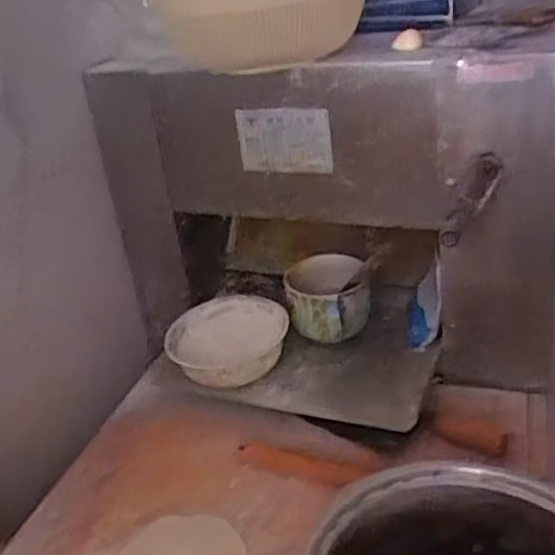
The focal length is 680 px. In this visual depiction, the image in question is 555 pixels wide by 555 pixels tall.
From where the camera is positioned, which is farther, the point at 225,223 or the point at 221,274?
the point at 221,274

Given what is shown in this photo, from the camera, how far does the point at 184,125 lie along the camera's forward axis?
0.99 m

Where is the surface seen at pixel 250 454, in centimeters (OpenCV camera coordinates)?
(-3.2, 21.3, 82.2)

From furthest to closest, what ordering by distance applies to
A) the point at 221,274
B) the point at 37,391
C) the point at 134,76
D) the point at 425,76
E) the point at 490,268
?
1. the point at 221,274
2. the point at 37,391
3. the point at 134,76
4. the point at 490,268
5. the point at 425,76

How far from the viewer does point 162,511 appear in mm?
831

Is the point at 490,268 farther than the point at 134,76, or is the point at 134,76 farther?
the point at 134,76

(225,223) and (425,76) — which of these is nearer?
(425,76)

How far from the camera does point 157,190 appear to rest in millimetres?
1115

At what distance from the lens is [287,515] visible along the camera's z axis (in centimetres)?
75.8

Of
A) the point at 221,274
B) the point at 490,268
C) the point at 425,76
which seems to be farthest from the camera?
the point at 221,274

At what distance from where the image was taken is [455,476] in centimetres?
59.3

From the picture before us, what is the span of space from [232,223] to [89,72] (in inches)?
12.03

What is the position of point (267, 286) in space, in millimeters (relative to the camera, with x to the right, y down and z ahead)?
(-17, 15, 1194)

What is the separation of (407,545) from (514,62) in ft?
1.66

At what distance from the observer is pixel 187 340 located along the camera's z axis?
969 millimetres

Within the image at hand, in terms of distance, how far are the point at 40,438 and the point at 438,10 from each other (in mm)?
861

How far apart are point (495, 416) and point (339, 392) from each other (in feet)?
0.65

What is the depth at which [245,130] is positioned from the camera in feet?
3.02

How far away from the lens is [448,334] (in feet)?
3.01

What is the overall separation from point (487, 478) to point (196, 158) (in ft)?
2.16

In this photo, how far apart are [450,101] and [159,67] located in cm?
47.1

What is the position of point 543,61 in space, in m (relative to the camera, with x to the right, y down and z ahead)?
(0.281, -0.229, 0.709)

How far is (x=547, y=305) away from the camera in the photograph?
0.87 m
